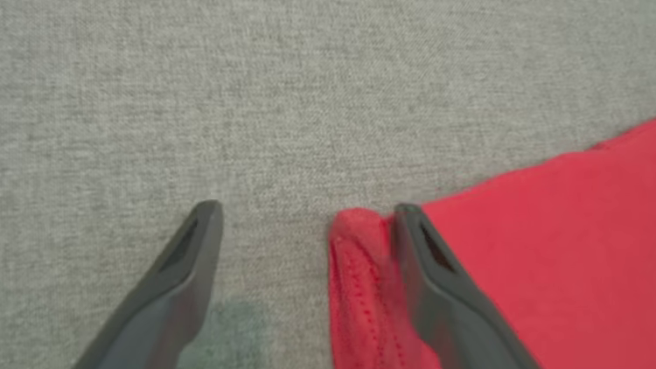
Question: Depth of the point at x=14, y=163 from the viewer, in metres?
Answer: The point at x=14, y=163 sits about 0.10 m away.

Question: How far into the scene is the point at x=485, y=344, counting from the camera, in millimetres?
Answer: It's 70 mm away.

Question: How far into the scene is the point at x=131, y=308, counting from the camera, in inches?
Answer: 3 in from the camera.

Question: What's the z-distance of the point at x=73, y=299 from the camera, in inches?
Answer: That's 4 in.

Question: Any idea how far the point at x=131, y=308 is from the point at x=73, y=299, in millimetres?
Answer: About 34 mm.

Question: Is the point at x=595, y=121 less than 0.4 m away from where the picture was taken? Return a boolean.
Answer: True

